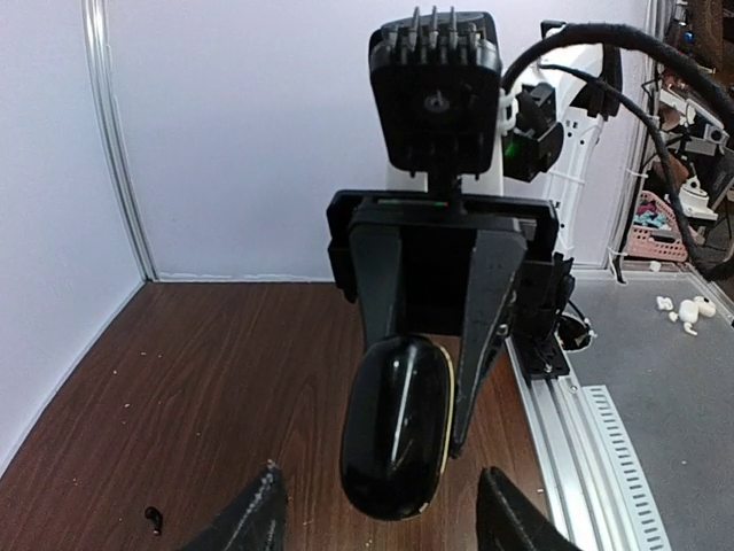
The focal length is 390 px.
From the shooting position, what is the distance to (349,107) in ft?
1.949

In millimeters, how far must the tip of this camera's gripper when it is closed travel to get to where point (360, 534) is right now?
299

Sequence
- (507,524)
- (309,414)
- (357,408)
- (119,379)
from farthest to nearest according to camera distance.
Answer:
(119,379)
(309,414)
(357,408)
(507,524)

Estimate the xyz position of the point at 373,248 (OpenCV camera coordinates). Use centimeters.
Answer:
(-0.1, -1.5, 14.4)

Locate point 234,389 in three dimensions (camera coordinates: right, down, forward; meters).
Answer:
(-0.194, 0.139, 0.490)

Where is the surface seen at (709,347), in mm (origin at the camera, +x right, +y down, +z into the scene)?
(578, 104, 494)

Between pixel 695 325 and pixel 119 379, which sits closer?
pixel 119 379

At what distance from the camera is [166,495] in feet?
1.140

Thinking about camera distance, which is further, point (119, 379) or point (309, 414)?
point (119, 379)

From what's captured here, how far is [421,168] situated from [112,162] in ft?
2.565

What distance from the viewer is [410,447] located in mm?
93

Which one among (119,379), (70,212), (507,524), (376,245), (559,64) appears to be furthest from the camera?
(70,212)

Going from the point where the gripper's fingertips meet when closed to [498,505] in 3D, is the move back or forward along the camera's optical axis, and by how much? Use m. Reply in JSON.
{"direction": "back", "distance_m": 0.020}

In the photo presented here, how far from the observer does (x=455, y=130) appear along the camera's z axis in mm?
105

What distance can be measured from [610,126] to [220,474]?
0.803 meters

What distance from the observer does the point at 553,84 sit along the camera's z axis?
262 mm

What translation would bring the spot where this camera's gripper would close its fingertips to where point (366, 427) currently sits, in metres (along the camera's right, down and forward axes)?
(-0.004, -0.017, 0.002)

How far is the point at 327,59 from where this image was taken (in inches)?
21.72

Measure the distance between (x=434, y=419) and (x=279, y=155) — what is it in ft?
2.091

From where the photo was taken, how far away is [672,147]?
0.556 meters

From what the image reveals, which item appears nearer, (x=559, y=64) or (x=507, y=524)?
(x=507, y=524)

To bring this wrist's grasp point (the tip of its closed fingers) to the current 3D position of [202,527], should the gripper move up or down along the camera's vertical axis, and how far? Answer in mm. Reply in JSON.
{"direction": "down", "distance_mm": 196}

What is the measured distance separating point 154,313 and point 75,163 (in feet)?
1.064

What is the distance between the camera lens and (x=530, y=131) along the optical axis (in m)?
0.230

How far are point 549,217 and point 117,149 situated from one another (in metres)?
0.805

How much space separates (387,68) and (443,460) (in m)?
0.105

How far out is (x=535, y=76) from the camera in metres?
0.270
